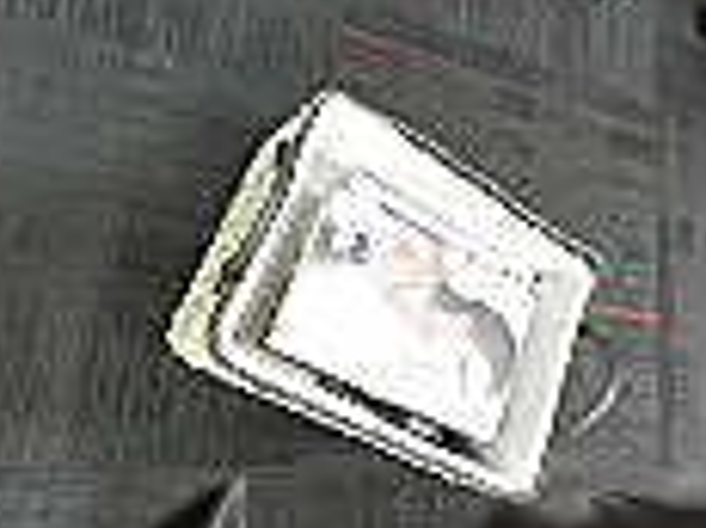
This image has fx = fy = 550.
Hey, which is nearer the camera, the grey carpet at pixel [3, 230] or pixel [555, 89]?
The grey carpet at pixel [3, 230].

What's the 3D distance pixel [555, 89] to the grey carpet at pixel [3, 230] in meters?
0.827 meters.

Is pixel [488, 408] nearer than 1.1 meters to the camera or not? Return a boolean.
True

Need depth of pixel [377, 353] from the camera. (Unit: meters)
0.558 meters.

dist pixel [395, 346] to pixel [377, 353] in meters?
0.022 meters.

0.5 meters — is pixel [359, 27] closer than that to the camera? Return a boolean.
False

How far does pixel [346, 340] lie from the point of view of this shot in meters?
0.545 meters.

